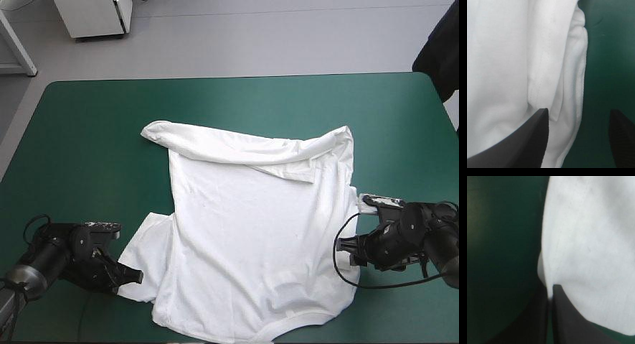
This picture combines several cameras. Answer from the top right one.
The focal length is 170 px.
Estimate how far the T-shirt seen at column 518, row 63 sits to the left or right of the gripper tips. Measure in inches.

Left: 2 inches

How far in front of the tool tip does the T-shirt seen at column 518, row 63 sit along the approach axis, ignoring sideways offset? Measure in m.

0.02 meters

